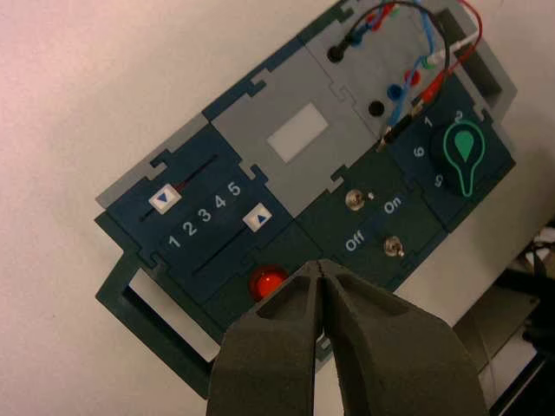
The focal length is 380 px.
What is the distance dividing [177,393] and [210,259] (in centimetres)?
17.7

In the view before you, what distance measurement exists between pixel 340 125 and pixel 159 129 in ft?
0.568

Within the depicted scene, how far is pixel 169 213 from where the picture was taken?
0.285 meters

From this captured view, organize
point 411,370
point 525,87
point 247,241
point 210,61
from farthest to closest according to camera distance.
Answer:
point 525,87
point 210,61
point 247,241
point 411,370

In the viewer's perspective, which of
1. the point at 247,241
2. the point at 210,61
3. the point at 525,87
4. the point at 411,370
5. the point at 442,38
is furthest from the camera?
the point at 525,87

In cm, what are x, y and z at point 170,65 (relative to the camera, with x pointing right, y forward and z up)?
(-10.2, 36.5, 13.7)

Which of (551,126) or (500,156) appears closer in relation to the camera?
(500,156)

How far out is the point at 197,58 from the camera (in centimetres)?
37.1

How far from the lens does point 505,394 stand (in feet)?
1.519

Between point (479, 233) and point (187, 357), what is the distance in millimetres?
359

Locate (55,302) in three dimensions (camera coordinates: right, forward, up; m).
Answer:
(-0.204, 0.352, -0.088)

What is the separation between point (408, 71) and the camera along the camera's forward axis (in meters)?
0.324

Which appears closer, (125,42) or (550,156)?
(125,42)

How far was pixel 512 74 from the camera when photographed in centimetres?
44.3

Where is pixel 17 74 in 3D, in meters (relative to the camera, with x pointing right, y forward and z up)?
(-0.227, 0.338, 0.118)

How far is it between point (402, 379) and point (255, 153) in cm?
24.5

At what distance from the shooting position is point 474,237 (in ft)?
1.448

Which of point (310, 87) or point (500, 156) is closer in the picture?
point (310, 87)

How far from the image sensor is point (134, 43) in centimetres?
35.7

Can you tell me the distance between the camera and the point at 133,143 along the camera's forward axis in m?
0.361

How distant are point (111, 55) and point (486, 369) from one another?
0.653 m

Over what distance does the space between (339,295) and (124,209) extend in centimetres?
21.9

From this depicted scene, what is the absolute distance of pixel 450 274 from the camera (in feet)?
1.428
